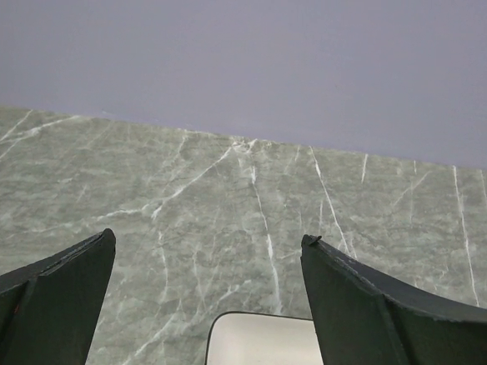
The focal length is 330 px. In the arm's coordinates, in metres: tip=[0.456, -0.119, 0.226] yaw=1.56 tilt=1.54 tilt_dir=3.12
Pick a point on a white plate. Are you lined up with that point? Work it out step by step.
White plate: at (264, 357)
Where the gripper would land if lowered vertically: (181, 352)
Offset right in the image ≈ 0.078 m
Offset up in the image ≈ -0.005 m
Image right, in the arm's axes = (cos(yaw), sin(yaw)) = (cos(1.56), sin(1.56)) = (0.011, 1.000)
Image up, in the arm's axes = (-sin(yaw), cos(yaw)) = (-1.000, 0.011)
Move = offset right × image right + offset up × image up = 0.078 × (0.011, 1.000) + (-0.005) × (-1.000, 0.011) = (0.006, 0.078) m
Goal = tip + move = (0.456, -0.119) + (0.006, 0.078) = (0.462, -0.041) m
Length of the move = √(0.006² + 0.078²) = 0.078 m
Lined up (within 0.02 m)? 0.078 ≥ 0.02, so no
